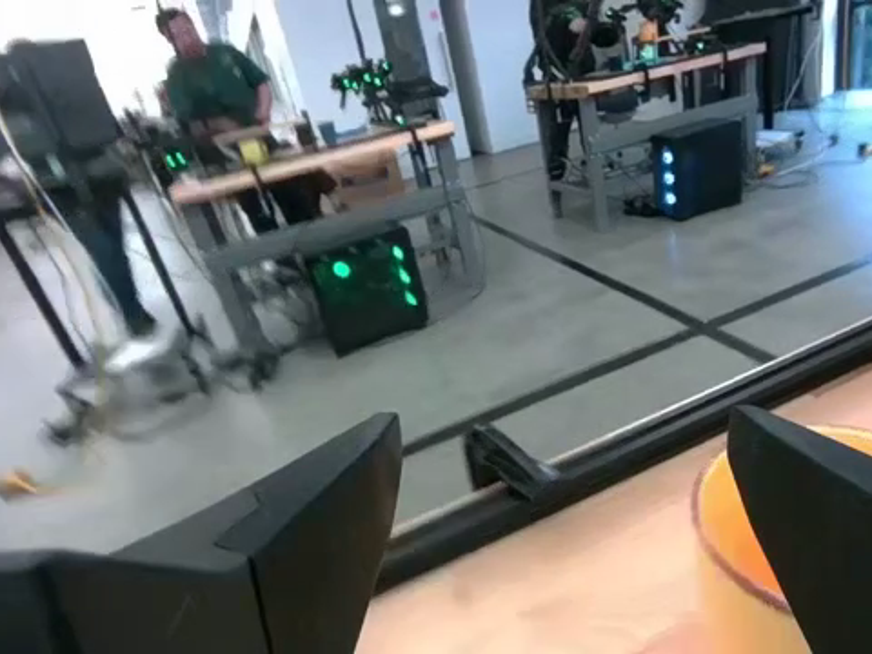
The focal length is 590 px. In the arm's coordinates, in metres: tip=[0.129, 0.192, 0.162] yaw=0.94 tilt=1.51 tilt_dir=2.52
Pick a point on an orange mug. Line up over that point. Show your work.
Orange mug: pixel (729, 522)
Spot straight below the gripper: below the image
Gap right in the image ≈ 0.052 m
Gap up in the image ≈ 0.069 m
Image right, in the arm's axes = (cos(yaw), sin(yaw)) = (cos(0.94), sin(0.94)) = (0.590, 0.808)
Image up, in the arm's axes = (-sin(yaw), cos(yaw)) = (-0.808, 0.590)
Move = gap right × image right + gap up × image up = 0.052 × (0.590, 0.808) + 0.069 × (-0.808, 0.590) = (-0.025, 0.083) m
New position = tip + move = (0.129, 0.192) + (-0.025, 0.083) = (0.104, 0.275) m
Distance to move = √((-0.025)² + 0.083²) = 0.087 m
Lined up before the move (within 0.02 m)? 0.087 ≥ 0.02, so no
